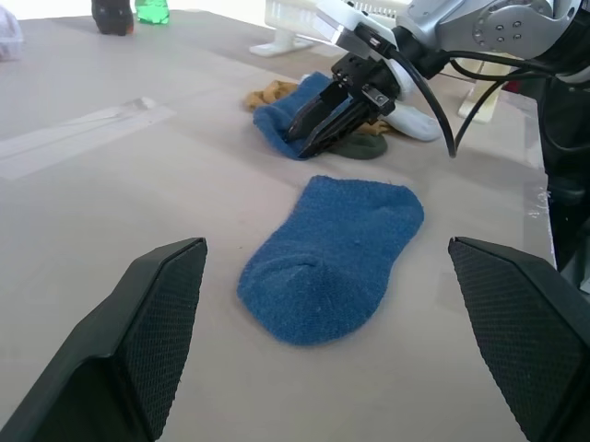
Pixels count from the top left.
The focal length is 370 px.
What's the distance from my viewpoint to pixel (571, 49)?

27.8 cm

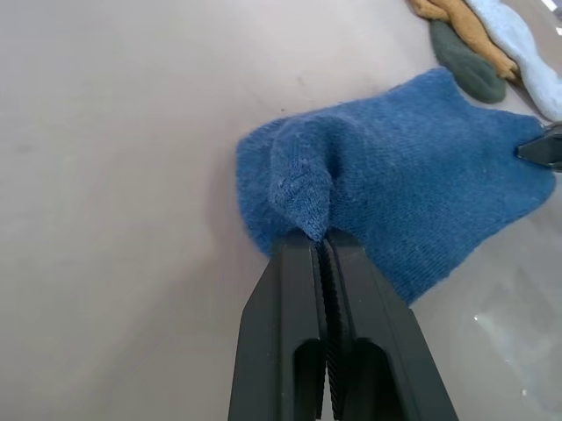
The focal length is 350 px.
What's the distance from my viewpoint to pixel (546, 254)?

20.8 cm

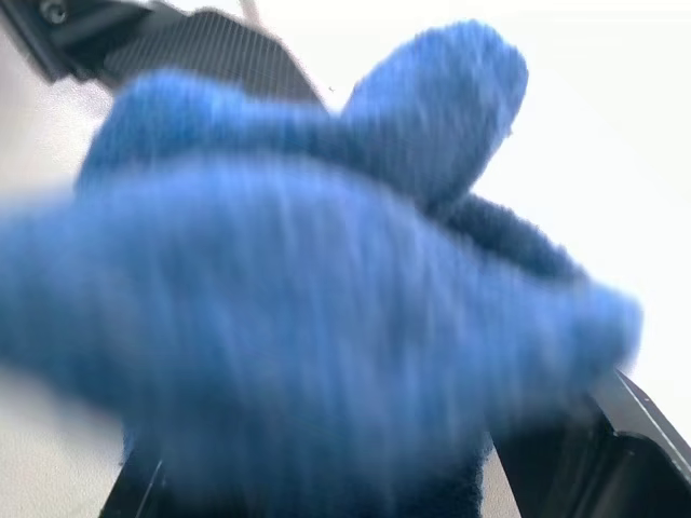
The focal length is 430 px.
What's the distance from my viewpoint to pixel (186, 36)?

8.8 cm

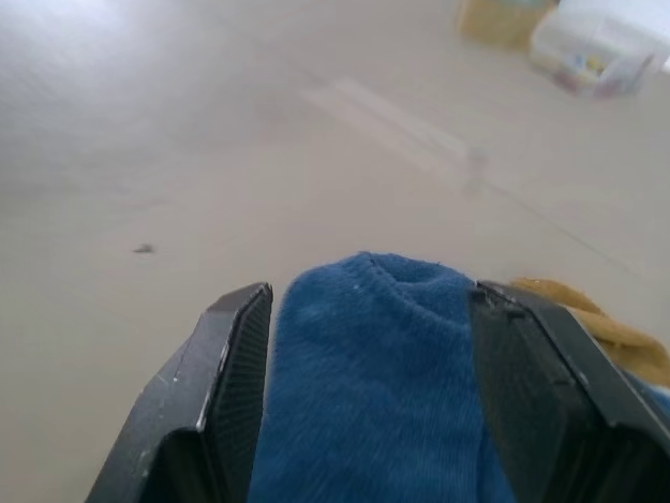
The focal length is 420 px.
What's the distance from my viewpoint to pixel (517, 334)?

7.5 cm

